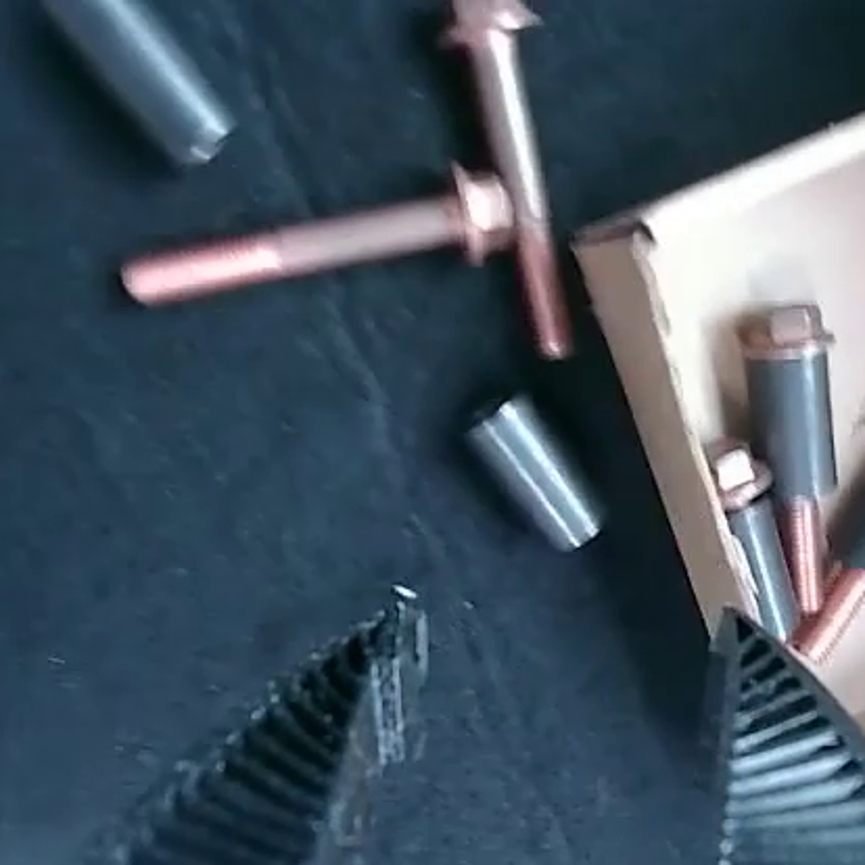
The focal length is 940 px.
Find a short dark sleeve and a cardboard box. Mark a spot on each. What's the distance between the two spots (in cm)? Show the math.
Short dark sleeve: pixel (535, 471), depth ≈ 20.5 cm
Cardboard box: pixel (650, 400), depth ≈ 20.6 cm
Offset across the image ≈ 3.0 cm
Depth offset = 20.6 - 20.5 = 0.1 cm
Straight-line distance = √(offset across the image² + depth offset²) = √(3.0² + 0.1²) = 3.0 cm
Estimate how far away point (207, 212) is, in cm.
19.3
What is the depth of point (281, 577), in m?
0.213
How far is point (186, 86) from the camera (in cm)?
17.5
